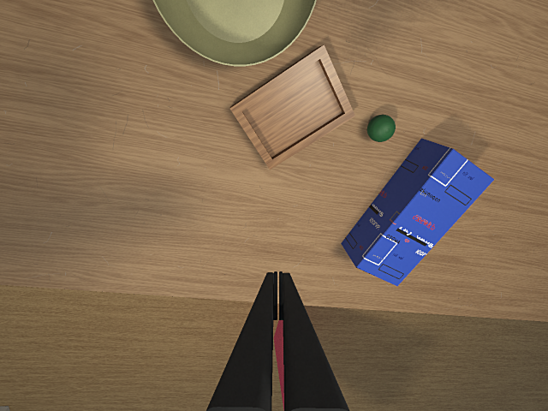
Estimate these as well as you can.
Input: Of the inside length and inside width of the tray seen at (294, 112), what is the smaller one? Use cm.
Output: 5 centimetres
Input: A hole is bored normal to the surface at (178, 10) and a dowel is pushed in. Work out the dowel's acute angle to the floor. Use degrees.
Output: 35 degrees
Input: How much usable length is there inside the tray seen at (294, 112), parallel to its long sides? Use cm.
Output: 8 centimetres
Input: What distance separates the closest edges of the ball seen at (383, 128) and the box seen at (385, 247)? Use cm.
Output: 4 centimetres
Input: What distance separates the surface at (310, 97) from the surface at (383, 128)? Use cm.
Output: 8 centimetres
